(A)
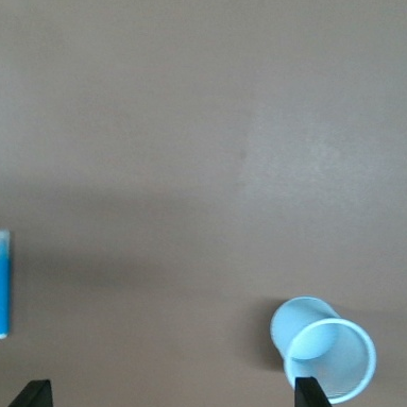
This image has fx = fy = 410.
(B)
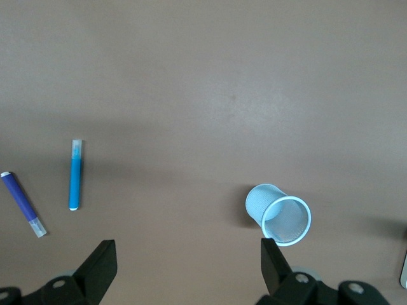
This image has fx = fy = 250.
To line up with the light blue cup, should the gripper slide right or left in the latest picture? Right
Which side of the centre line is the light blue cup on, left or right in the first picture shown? Right
